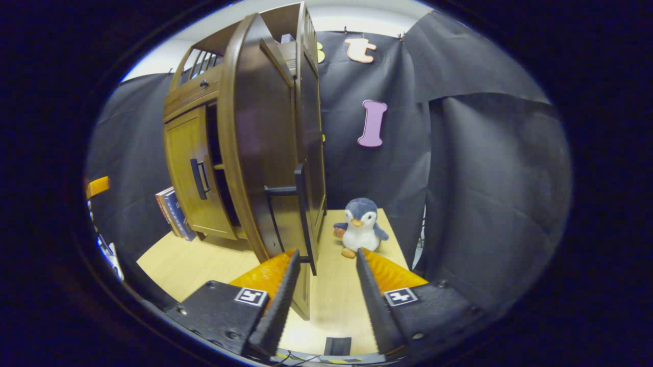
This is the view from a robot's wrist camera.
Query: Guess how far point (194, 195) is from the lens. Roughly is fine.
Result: Around 43 cm.
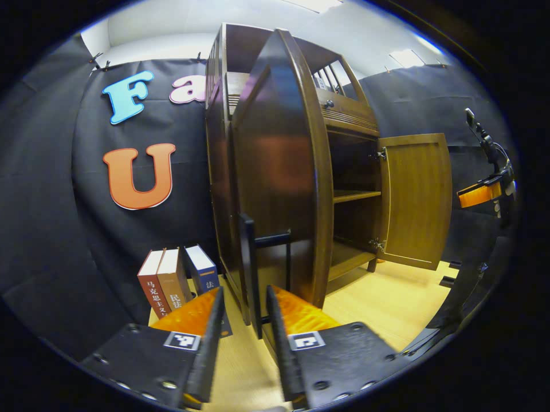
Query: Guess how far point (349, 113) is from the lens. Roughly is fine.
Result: Around 46 cm.
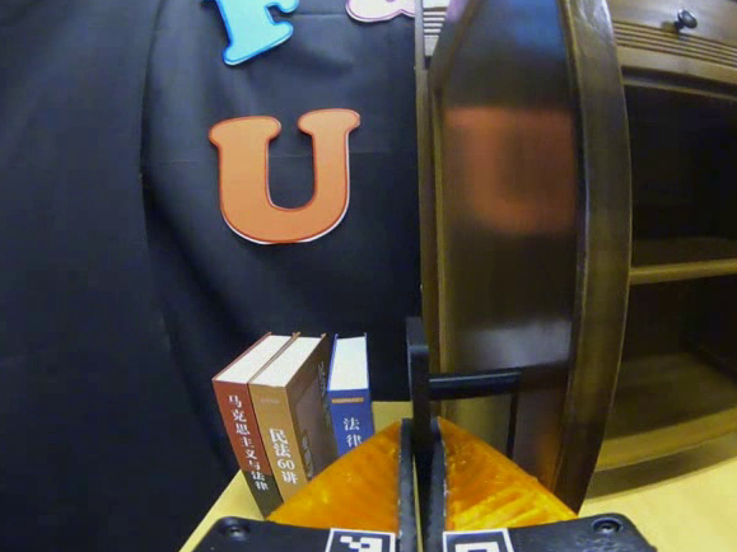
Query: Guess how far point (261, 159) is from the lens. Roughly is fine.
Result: Around 75 cm.
